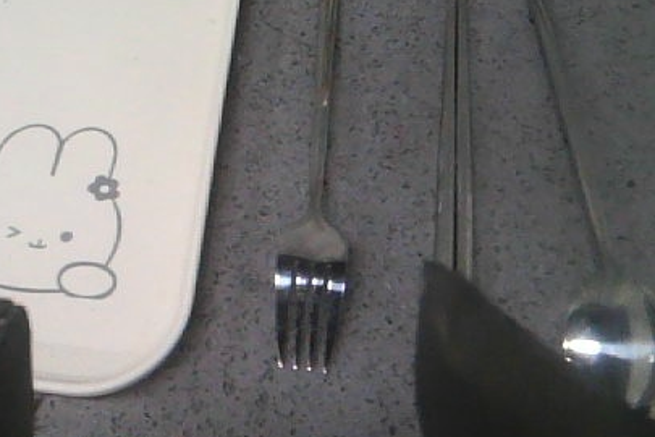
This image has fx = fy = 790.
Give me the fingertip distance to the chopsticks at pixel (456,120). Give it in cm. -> About 22.5 centimetres.
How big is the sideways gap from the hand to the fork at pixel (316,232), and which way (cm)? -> Right 3.3 centimetres.
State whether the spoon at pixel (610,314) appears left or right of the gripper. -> Right.
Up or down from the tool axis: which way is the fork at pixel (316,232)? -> Down.
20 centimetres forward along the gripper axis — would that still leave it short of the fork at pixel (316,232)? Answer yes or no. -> No.
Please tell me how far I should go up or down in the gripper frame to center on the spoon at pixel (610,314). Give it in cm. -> Down 8.1 centimetres.
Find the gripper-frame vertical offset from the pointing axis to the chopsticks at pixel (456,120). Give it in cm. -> Down 3.6 centimetres.
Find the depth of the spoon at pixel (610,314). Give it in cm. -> About 26.9 centimetres.
